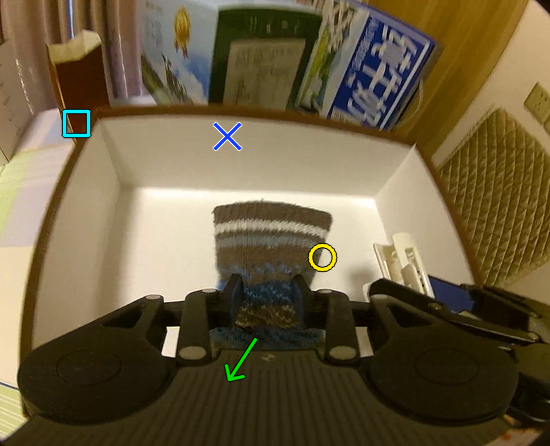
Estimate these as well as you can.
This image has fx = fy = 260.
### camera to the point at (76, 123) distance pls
0.257 m.

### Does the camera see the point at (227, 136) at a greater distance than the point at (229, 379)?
Yes.

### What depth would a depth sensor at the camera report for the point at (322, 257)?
0.277 m.

